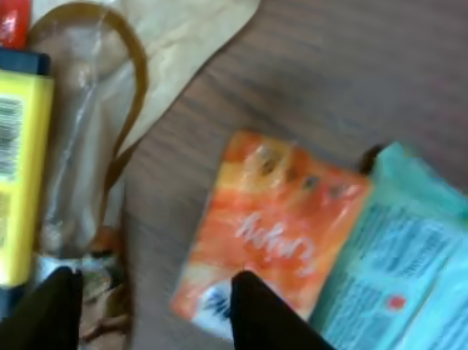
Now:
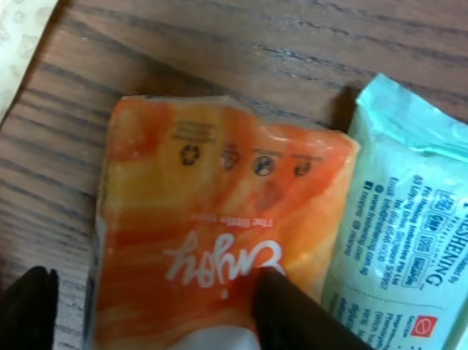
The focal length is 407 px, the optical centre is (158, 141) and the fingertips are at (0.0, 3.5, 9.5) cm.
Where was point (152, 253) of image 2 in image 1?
[230, 217]
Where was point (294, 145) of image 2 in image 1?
[332, 177]
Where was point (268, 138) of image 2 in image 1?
[317, 169]
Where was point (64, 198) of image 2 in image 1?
[177, 182]
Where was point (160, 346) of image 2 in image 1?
[222, 275]
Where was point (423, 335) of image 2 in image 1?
[395, 308]
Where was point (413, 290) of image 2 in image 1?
[391, 277]
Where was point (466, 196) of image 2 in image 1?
[431, 225]
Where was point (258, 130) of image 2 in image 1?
[311, 163]
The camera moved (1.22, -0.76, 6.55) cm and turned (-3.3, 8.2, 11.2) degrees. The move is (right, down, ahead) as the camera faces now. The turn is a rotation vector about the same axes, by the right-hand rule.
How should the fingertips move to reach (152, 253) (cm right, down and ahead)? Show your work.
Match in image 1: (230, 217)
Lens distortion: small
Corrected for the turn = (230, 217) rotated by (3.3, -8.2, -11.2) degrees = (182, 183)
Parallax in y = 183 - 253 = -70 px
Pixels from centre = 183 - 141 = 42 px
Depth = (focal length · move down - pixels from centre · move ahead) / parallax = (407 · (-0.76) - 42 · 6.55) / (-70) = (-309.32 - 275.1) / (-70) = -584.42 / (-70) = 8.3 cm
Right of the camera = (x - centre x) · depth / focal length = (152 - 158) · 8.3 / 407 = -0.1 cm
Down from the camera = (y - centre y) · depth / focal length = (253 - 141) · 8.3 / 407 = 2.3 cm
Offset = (right, down, depth) - fingertips = (-0.1, 2.3, 8.3) - (0.0, 3.5, 9.5) = (-0.1, -1.2, -1.2) cm
Would closing now pinch that exact spot? maybe
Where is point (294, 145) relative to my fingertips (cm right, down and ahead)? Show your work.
Match in image 1: (332, 177)
Lens distortion: small
Corrected for the turn = (332, 177) rotated by (3.3, -8.2, -11.2) degrees = (268, 125)
Parallax in x = 268 - 294 = -26 px
Pixels from centre = 268 - 158 = 110 px
Depth = (focal length · move right - pixels from centre · move ahead) / parallax = (407 · 1.22 - 110 · 6.55) / (-26) = (496.54 - 720.5) / (-26) = -223.96 / (-26) = 8.6 cm
Right of the camera = (x - centre x) · depth / focal length = (294 - 158) · 8.6 / 407 = 2.9 cm
Down from the camera = (y - centre y) · depth / focal length = (145 - 141) · 8.6 / 407 = 0.1 cm
Offset = (right, down, depth) - fingertips = (2.9, 0.1, 8.6) - (0.0, 3.5, 9.5) = (2.9, -3.4, -0.9) cm
Would closing now pinch that exact spot? no
